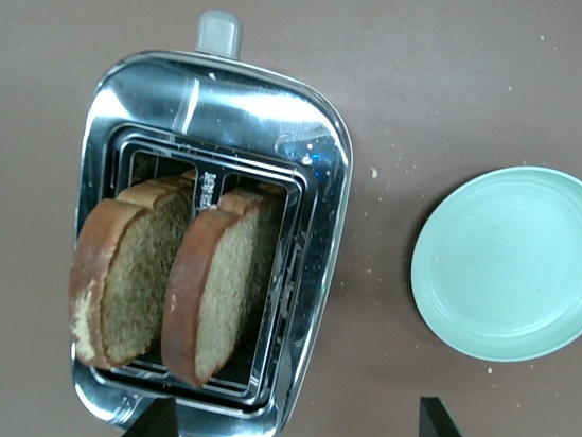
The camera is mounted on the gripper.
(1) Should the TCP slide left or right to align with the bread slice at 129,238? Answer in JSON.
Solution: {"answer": "left"}
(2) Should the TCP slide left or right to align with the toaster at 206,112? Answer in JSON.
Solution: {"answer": "left"}
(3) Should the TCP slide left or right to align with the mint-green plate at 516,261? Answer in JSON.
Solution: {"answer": "right"}
